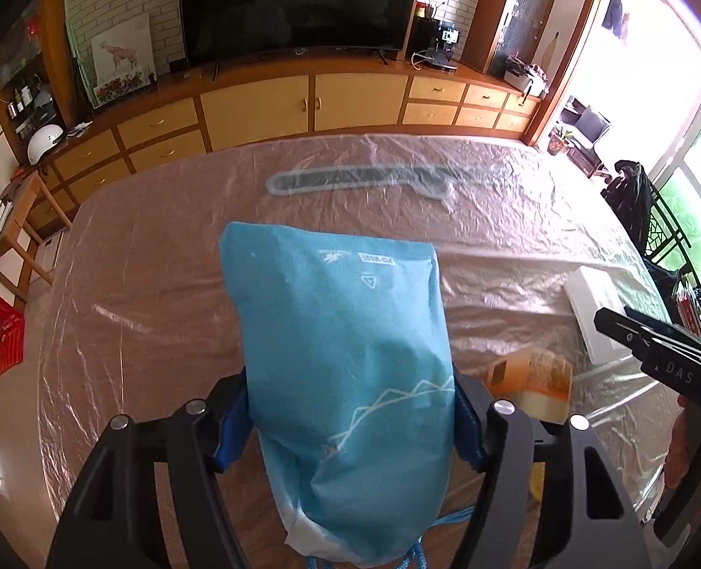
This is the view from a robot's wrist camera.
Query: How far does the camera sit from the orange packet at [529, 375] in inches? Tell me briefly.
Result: Estimated at 4.3 inches.
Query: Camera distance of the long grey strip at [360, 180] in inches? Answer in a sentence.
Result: The long grey strip at [360, 180] sits about 8.5 inches away.
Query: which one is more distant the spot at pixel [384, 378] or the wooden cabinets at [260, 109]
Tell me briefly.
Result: The wooden cabinets at [260, 109].
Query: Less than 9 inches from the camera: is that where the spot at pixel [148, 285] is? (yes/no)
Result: Yes
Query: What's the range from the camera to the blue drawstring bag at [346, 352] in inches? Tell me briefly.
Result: Roughly 3.0 inches.
